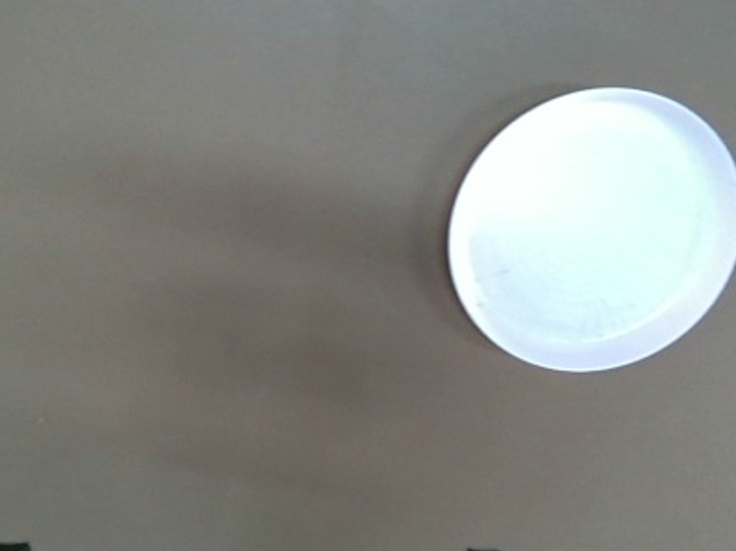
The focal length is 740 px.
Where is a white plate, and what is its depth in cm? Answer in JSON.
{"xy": [596, 238], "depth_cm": 48.3}
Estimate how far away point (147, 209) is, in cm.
49.0
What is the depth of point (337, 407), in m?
0.53
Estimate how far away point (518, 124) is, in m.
0.46
